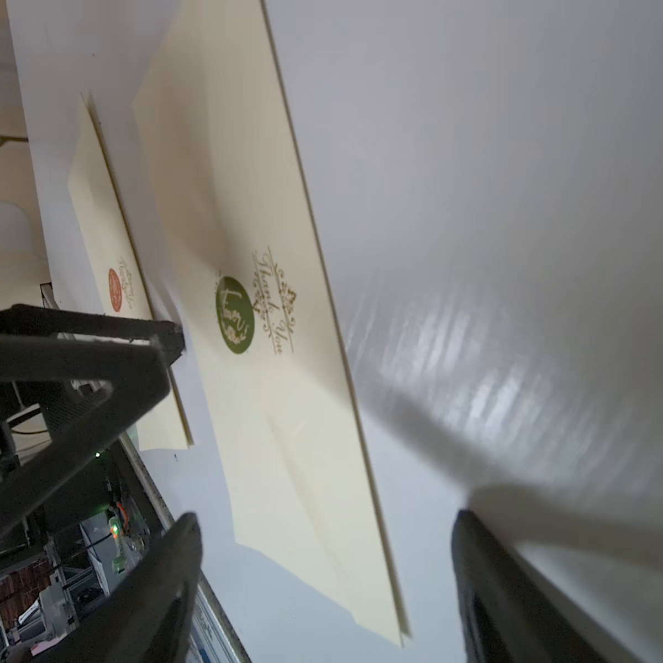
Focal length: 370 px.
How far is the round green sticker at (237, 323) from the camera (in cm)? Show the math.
Real size: about 3.0 cm
Opposite edges: (227, 277), (243, 351)
Size in the image = sqrt((243 - 227)^2 + (351 - 277)^2) = 76 px
Depth = focal length * real size / size in the image = 370 * 3.0 / 76 = 14.6 cm
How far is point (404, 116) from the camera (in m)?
0.081
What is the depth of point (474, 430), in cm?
8.9
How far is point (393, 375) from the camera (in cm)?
10.2
